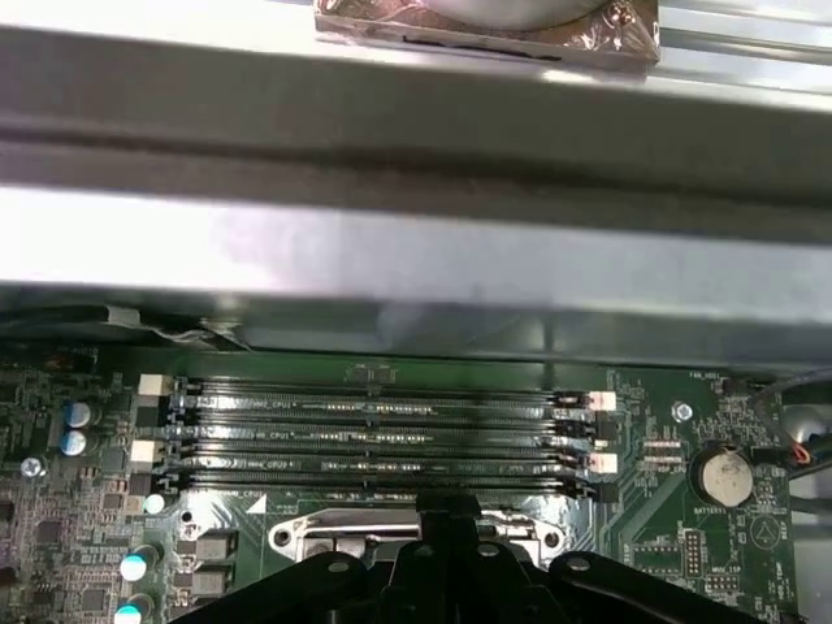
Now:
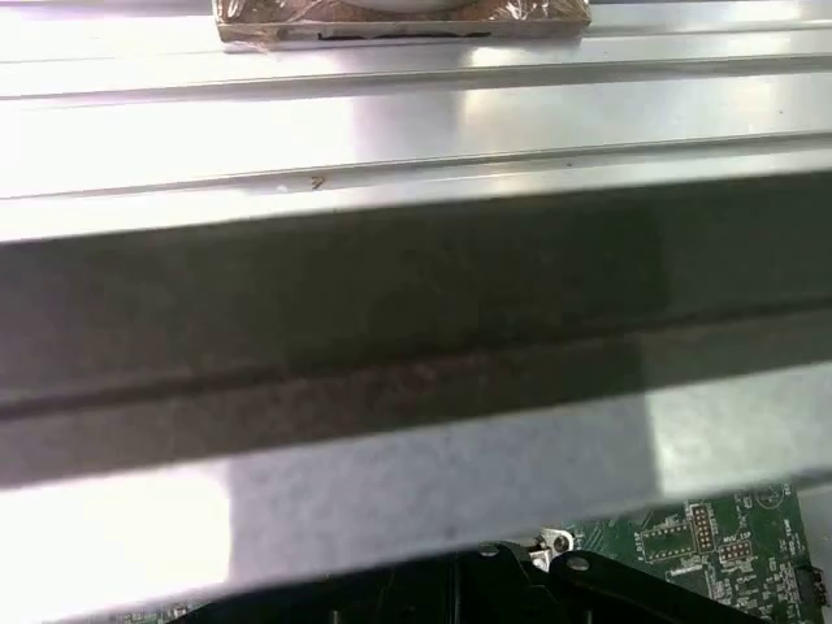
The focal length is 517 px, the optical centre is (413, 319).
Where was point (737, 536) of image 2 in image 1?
[726, 568]
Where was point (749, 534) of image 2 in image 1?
[738, 569]
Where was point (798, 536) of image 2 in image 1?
[789, 581]
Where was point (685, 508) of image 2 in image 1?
[678, 530]
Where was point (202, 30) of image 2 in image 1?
[301, 19]
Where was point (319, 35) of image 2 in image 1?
[403, 37]
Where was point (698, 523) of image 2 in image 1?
[689, 548]
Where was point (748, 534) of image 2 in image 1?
[737, 569]
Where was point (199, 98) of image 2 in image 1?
hidden
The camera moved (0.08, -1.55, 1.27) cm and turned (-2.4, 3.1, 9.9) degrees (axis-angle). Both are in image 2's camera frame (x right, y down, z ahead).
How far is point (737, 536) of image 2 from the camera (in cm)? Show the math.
Same point in image 1: (726, 568)
Lens distortion: small
Without the rotation = (726, 568) rotated by (2.4, -3.1, -9.9) degrees = (718, 483)
Parallax in y = 483 - 536 = -53 px
Pixels from centre = 483 - 319 = 164 px
Depth = (focal length * move down - pixels from centre * move ahead) / parallax = (517 * (-1.55) - 164 * 1.27) / (-53) = (-801.35 - 208.28) / (-53) = -1009.63 / (-53) = 19.0 cm
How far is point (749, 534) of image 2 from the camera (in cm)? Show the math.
Same point in image 1: (738, 569)
Lens distortion: small
Without the rotation = (738, 569) rotated by (2.4, -3.1, -9.9) degrees = (729, 481)
Parallax in y = 481 - 534 = -53 px
Pixels from centre = 481 - 319 = 162 px
Depth = (focal length * move down - pixels from centre * move ahead) / parallax = (517 * (-1.55) - 162 * 1.27) / (-53) = (-801.35 - 205.74) / (-53) = -1007.09 / (-53) = 19.0 cm
